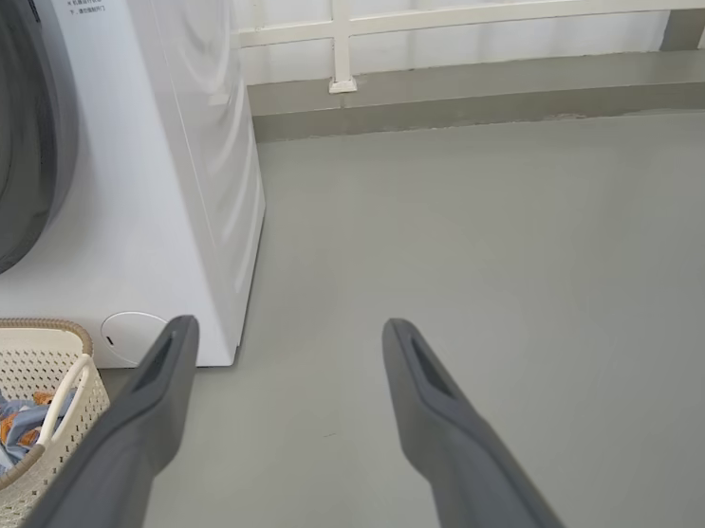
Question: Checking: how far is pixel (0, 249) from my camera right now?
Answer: roughly 0.411 m

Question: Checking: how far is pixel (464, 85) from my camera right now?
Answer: roughly 1.211 m

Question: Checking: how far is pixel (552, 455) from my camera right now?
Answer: roughly 0.530 m

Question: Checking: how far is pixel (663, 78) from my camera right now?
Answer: roughly 1.162 m

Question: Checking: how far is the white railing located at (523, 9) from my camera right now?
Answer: roughly 1.130 m

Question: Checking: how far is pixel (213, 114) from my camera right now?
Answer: roughly 0.553 m

